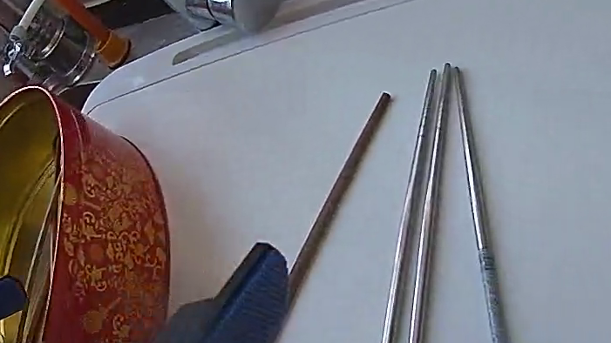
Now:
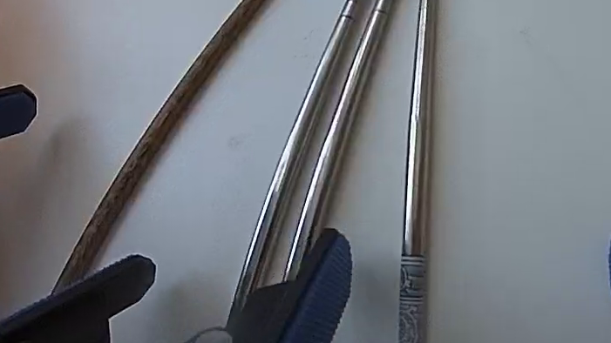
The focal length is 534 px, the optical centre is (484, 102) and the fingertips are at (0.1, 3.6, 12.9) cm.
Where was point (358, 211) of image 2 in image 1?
[450, 250]
